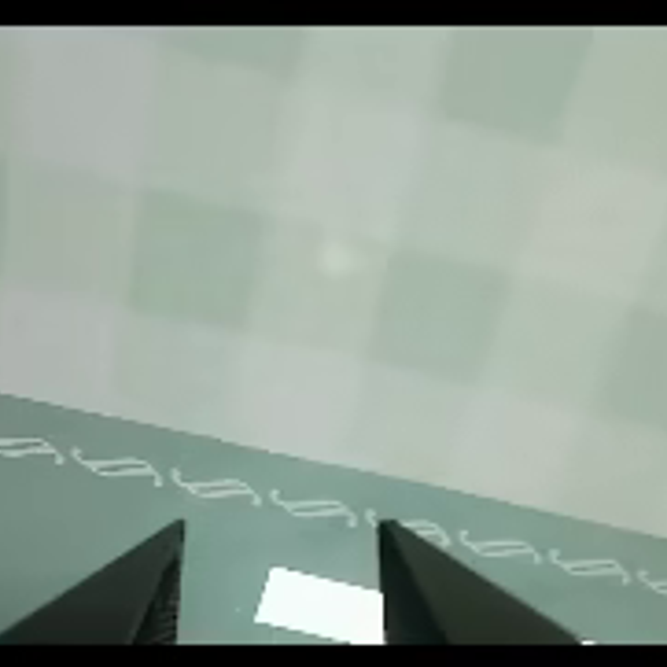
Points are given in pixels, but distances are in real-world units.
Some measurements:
The spot at pixel (617,455) and the spot at pixel (222,200) are 16.5cm apart.
distance from the spot at pixel (75,598) to the spot at pixel (64,528) is roughly 17.1cm
The range from the camera to the spot at pixel (105,57) is 25.0cm.
